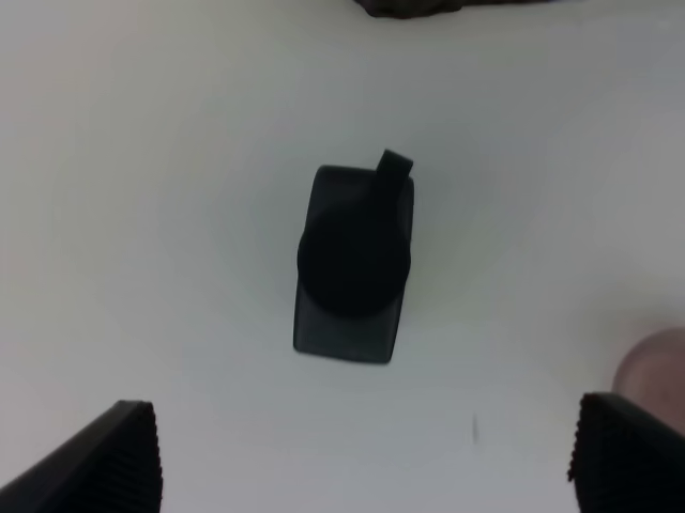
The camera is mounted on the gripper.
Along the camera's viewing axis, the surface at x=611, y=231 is 30 centimetres out.
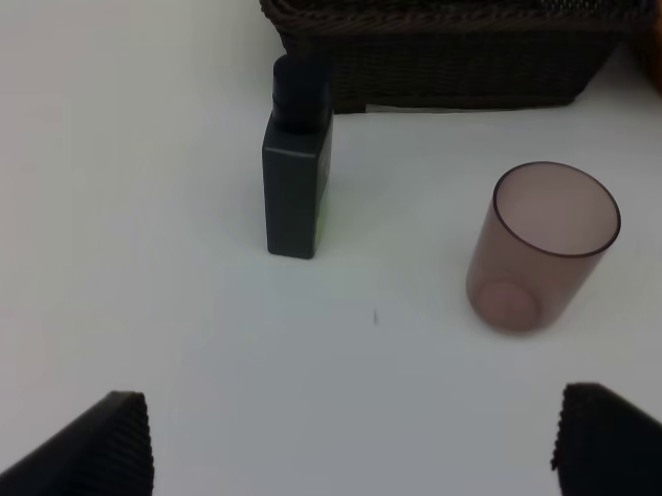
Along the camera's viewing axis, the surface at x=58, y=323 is 41 centimetres out.
